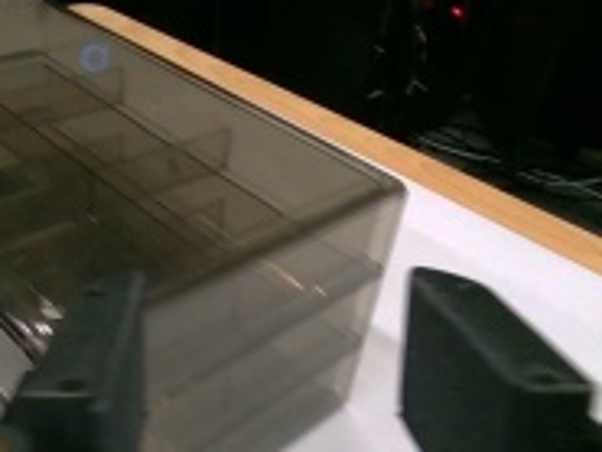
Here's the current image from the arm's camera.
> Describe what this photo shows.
A smoky transparent plastic organizer with tiers and dividers stands on a white surface with a wood-coloured edge. Two dark gripper fingers reach in from the bottom, one on each side of the organizer's corner. The background is dark, with some cables and a small red light.
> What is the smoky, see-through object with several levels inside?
A clear plastic organizer box
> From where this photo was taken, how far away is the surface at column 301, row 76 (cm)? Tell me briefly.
185.3 cm from the camera.
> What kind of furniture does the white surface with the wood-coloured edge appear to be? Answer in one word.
Table
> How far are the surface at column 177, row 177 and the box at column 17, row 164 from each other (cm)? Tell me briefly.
approx 6.3 cm
